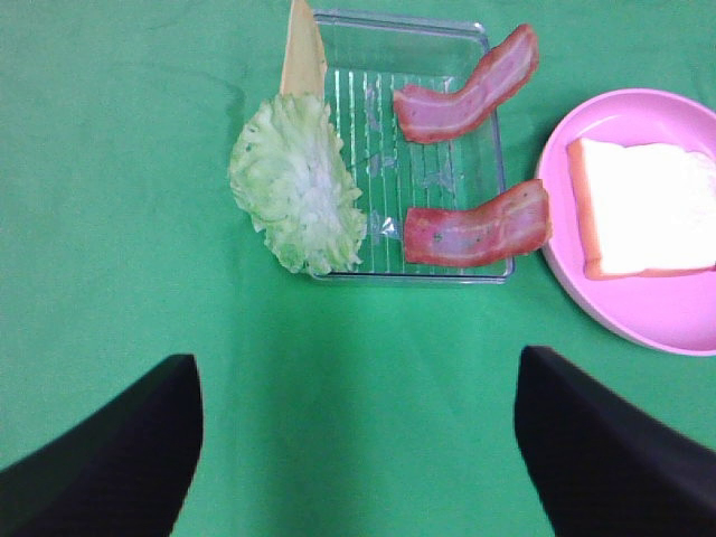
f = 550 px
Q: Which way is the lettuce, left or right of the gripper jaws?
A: Should be left.
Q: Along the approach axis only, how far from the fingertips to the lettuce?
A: 0.221m ahead.
